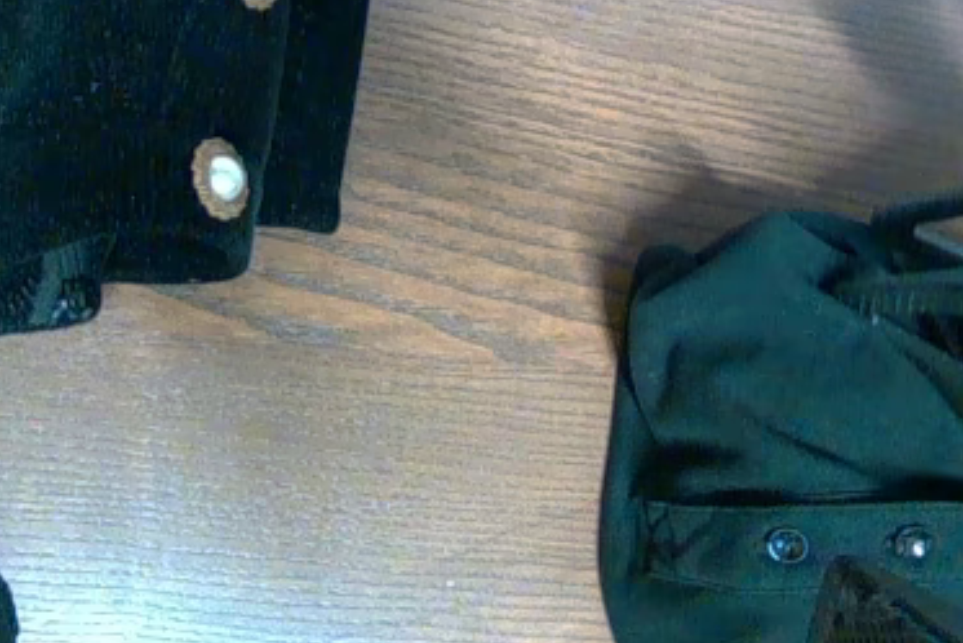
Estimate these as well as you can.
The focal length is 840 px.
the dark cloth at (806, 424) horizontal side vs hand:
right
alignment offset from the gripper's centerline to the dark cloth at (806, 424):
14.1cm to the right, then 9.1cm down
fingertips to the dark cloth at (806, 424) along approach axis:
16.9cm
